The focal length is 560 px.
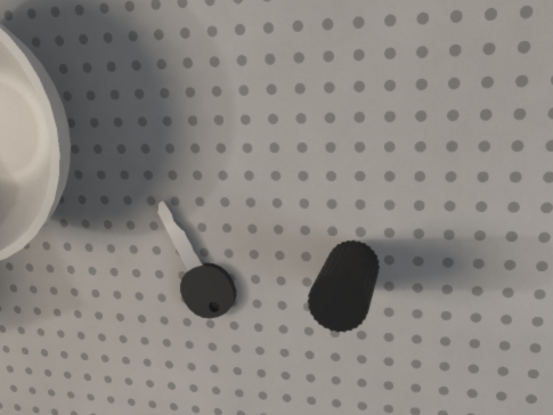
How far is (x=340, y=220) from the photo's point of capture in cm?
18.2

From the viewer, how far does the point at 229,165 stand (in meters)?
0.187

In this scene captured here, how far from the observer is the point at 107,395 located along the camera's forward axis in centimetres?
22.6

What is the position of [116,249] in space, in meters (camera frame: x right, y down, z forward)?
(-0.059, 0.015, 0.207)

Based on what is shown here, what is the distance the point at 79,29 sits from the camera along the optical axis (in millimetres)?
189

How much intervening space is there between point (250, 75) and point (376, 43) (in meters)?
0.040

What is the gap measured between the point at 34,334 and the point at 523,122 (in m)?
0.197

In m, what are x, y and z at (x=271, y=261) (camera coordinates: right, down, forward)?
(-0.002, 0.019, 0.192)

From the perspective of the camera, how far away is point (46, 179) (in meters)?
0.200

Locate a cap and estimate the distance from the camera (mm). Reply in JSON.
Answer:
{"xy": [344, 286], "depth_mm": 153}

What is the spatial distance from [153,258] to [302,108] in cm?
7.7

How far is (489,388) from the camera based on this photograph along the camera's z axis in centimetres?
18.3

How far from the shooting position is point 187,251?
19.7cm

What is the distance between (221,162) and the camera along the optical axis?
7.39 inches

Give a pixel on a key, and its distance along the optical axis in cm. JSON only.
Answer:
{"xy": [200, 274], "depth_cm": 19.7}
